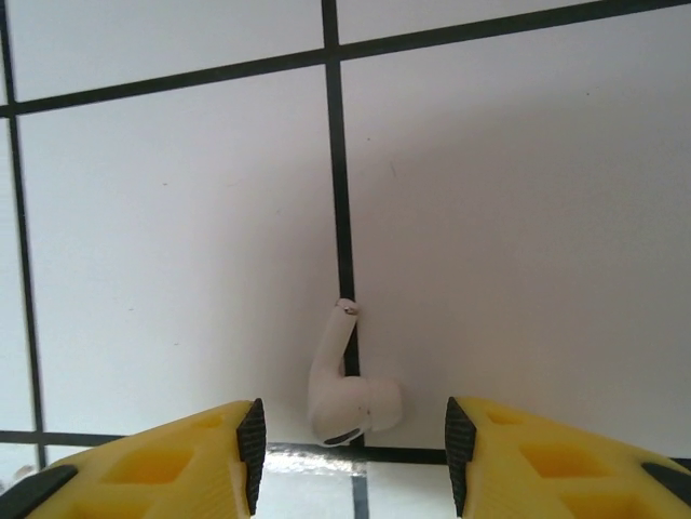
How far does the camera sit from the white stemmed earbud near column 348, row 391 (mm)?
105 mm from the camera.

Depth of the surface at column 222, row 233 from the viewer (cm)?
Maybe 11.4 cm.

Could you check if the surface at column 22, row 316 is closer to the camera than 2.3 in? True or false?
false

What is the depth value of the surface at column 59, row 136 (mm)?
Its depth is about 124 mm.

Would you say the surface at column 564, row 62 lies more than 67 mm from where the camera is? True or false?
true

